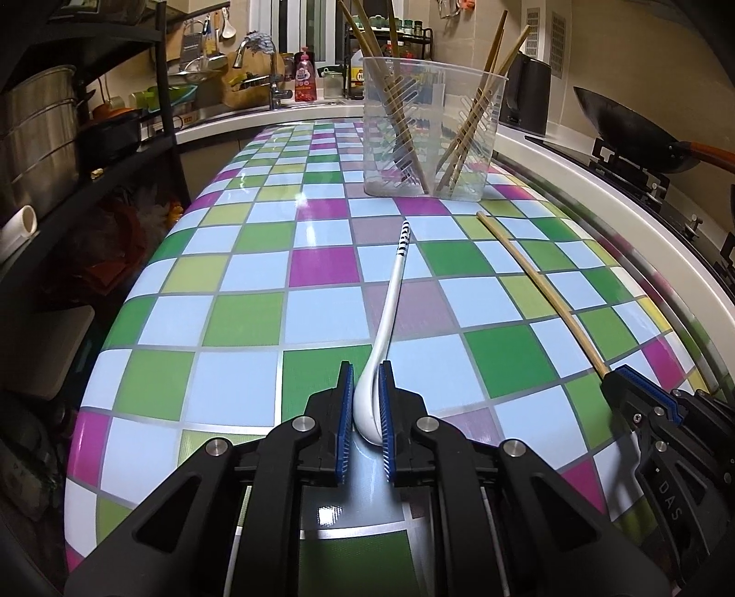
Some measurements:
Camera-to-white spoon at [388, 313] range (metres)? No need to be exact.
0.16
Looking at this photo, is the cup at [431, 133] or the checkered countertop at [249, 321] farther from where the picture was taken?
cup
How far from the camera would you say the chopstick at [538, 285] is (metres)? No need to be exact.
0.19
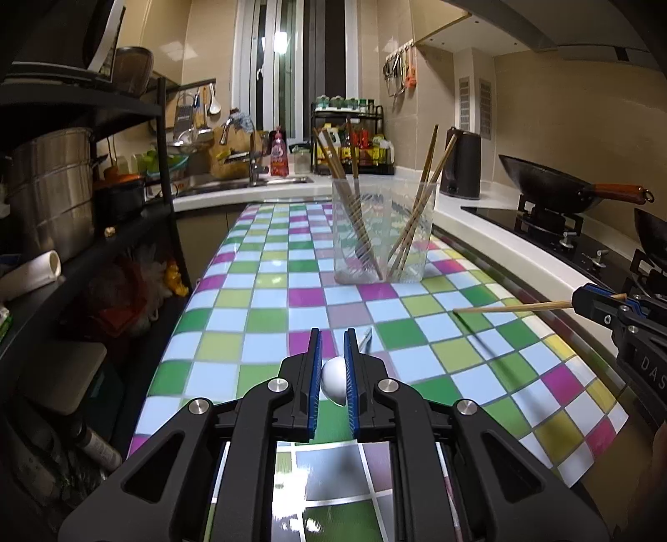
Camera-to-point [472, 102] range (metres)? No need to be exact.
0.84
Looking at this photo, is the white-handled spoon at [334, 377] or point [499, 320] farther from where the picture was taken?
point [499, 320]
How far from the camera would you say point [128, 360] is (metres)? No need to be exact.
0.55
